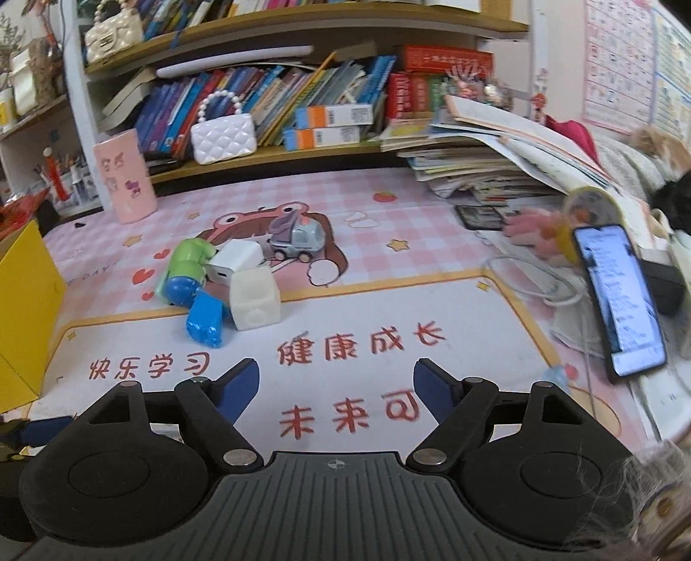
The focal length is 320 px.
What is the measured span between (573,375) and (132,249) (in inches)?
21.79

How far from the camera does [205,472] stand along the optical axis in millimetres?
50

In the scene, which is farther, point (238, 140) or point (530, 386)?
point (238, 140)

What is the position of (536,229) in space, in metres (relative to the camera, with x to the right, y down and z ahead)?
(0.243, -0.070, 0.331)

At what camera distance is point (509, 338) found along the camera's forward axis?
24.5 cm

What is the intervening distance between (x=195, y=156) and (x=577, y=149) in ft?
2.356

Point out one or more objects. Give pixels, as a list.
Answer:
- phone (618, 298)

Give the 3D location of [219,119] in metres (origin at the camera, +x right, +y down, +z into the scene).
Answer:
(-0.218, -0.316, 0.522)

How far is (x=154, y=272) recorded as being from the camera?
357 millimetres

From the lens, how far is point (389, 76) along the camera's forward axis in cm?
54.5

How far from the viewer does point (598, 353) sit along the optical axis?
211 mm

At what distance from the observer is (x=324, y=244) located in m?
0.373

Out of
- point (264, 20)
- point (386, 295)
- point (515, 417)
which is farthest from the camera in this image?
point (264, 20)

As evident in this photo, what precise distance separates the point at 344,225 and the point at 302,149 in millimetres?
256

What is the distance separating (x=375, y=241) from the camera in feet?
1.225

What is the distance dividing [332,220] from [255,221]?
10.9 cm

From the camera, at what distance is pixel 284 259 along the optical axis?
1.168 feet

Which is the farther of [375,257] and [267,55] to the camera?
[267,55]
